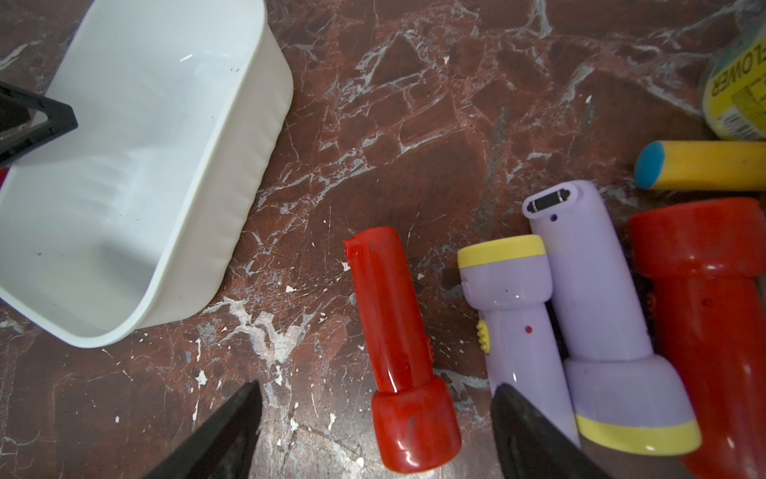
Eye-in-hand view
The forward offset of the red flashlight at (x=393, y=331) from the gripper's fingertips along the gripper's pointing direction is 5 cm.
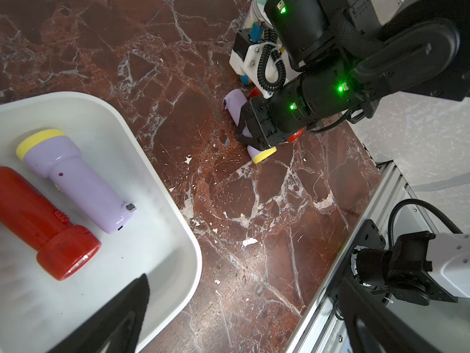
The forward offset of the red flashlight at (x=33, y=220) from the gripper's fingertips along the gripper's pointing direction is 9 cm.
